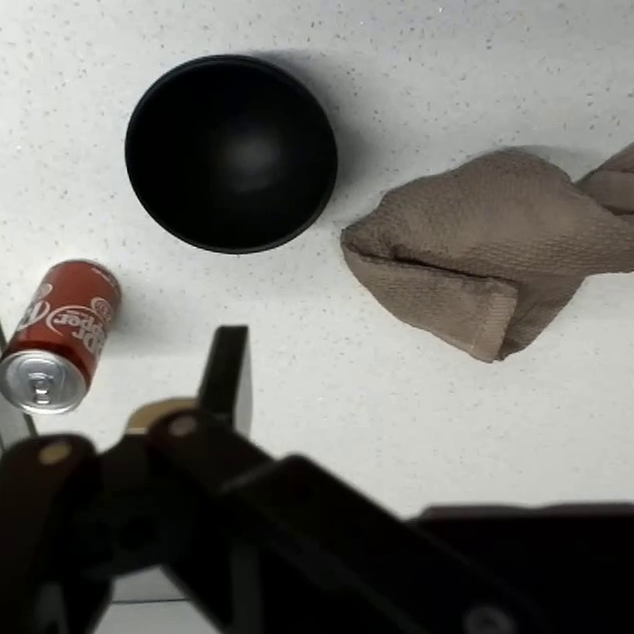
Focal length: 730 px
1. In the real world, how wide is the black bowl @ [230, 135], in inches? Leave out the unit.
4.8
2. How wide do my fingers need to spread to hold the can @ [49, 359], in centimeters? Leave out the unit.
5.5
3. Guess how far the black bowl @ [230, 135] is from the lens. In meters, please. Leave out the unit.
0.461
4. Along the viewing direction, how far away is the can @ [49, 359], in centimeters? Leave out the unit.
46.2
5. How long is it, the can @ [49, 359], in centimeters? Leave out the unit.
11.1
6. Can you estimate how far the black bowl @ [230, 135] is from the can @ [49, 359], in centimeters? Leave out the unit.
18.2
